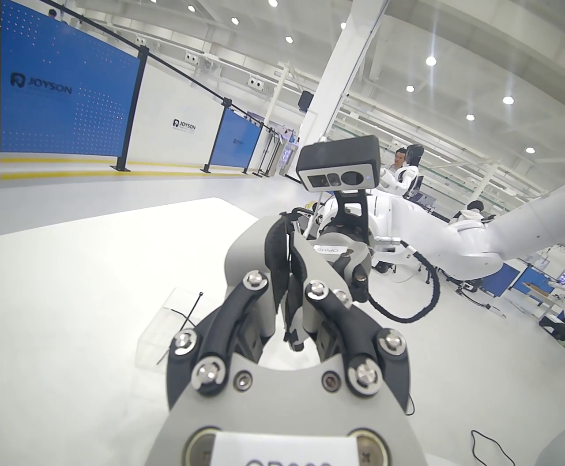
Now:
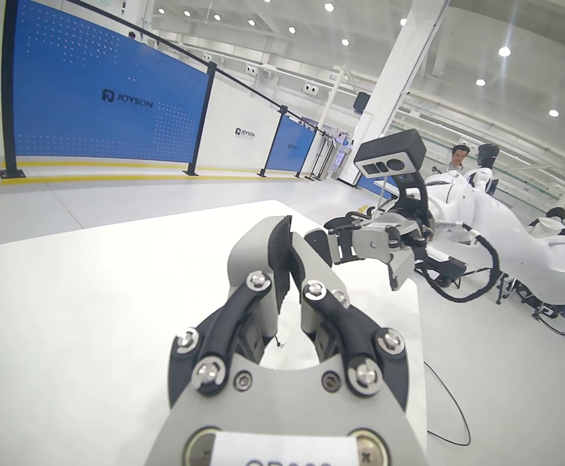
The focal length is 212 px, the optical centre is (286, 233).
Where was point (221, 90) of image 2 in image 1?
[156, 78]
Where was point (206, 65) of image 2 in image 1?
[137, 49]
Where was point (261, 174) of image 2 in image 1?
[205, 170]
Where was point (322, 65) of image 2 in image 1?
[266, 61]
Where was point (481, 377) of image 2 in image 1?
[418, 350]
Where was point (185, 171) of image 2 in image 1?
[114, 166]
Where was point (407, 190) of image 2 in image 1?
moved
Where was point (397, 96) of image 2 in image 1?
[338, 98]
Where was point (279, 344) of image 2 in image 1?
hidden
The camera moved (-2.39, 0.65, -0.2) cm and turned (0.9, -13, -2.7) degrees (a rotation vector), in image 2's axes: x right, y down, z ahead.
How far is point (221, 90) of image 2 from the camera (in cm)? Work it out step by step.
Match in image 1: (156, 78)
Lens distortion: too large to triangulate
Depth by eye ≈ 232.6 cm
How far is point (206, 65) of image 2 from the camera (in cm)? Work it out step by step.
Match in image 1: (137, 49)
Lens distortion: too large to triangulate
Depth by eye ≈ 199.9 cm
